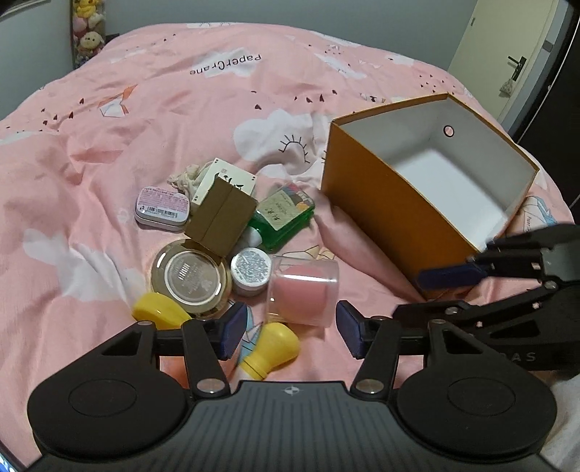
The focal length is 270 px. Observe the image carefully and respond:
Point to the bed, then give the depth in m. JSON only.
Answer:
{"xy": [145, 109], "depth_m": 0.346}

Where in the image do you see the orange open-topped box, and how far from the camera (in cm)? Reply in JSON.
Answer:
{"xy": [381, 203], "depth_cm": 27.9}

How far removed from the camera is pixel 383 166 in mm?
249

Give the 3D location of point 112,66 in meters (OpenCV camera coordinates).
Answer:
(-0.436, -0.431, 0.445)

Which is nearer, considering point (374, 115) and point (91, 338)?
point (91, 338)

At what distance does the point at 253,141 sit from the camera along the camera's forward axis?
1.115 ft

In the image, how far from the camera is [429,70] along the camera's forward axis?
37.24 inches

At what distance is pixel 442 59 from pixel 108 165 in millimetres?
2919

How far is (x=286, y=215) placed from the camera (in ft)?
0.977

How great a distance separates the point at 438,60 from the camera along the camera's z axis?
6.296ft

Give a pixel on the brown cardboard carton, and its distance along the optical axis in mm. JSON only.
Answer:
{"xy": [221, 222], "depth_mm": 228}

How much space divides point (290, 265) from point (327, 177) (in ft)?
0.506

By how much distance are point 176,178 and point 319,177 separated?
198 mm

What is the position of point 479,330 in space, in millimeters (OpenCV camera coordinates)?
(97, 45, 110)

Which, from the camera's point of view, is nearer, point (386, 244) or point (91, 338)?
point (91, 338)

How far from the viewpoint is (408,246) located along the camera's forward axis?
0.272m

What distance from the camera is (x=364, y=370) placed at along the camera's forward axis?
6.8 centimetres

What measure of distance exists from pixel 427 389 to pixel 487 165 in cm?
49.4

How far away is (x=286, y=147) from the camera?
13.88 inches

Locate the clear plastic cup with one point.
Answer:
(305, 294)

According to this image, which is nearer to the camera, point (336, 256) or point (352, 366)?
point (352, 366)
